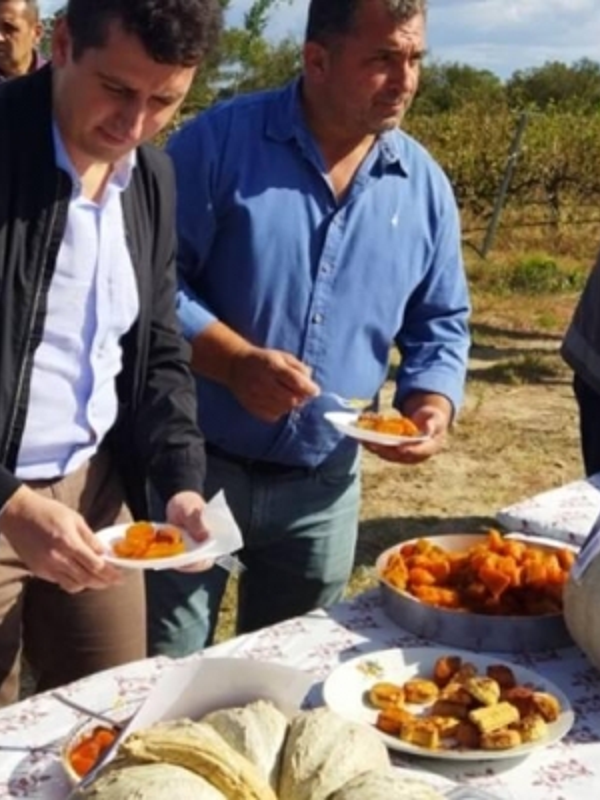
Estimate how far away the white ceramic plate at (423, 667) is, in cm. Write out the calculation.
Endpoints: (323, 703), (570, 703)
Real size ≈ 33.9 cm
Size in pixels = 570 - 323 = 247 px
Focal length ≈ 1410 px
Depth = focal length * real size / size in pixels = 1410 * 33.9 / 247 = 193.5 cm
